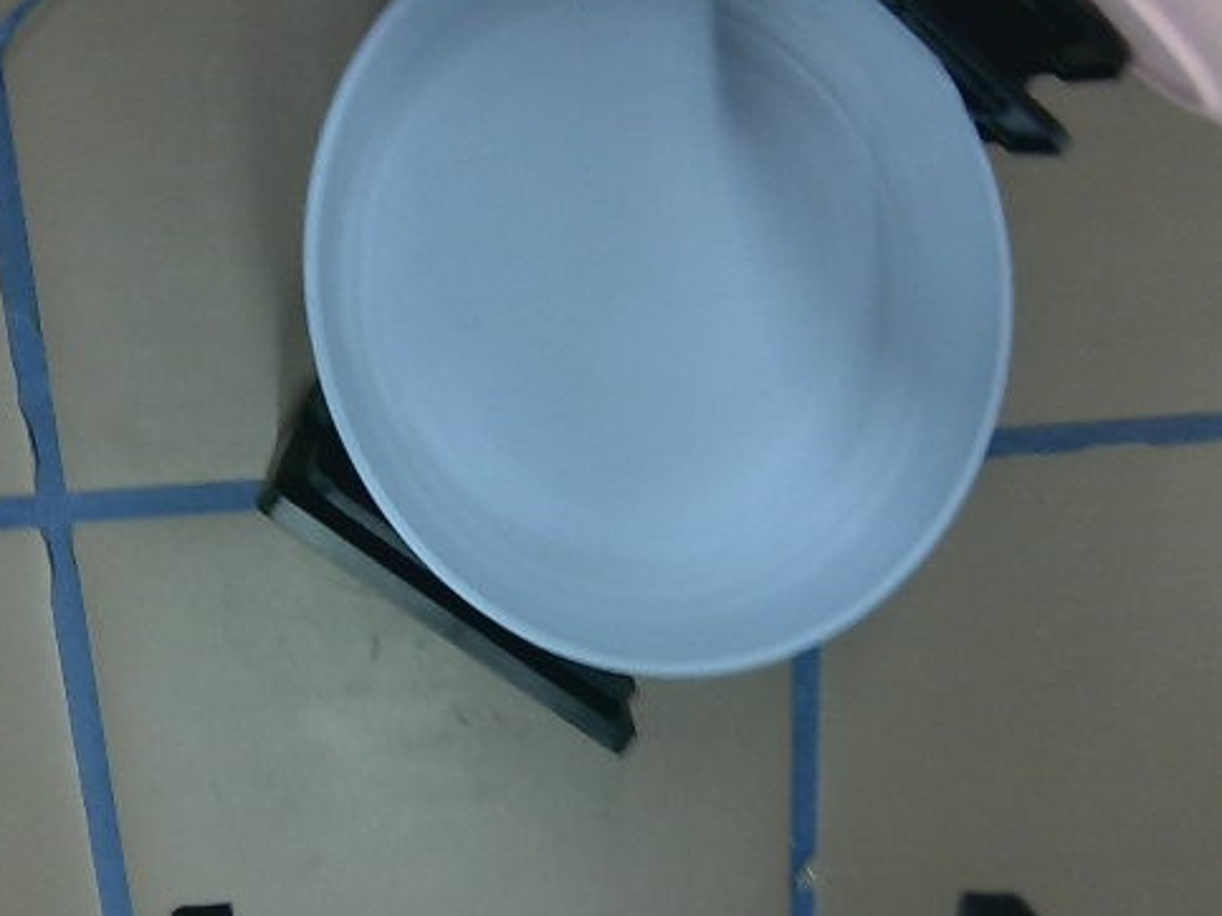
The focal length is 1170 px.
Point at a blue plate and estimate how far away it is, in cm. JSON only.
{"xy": [654, 315], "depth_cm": 34.6}
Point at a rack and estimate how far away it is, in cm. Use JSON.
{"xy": [565, 702], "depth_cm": 31.4}
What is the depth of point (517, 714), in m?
0.395
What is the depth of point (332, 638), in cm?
38.0
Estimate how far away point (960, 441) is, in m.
0.337
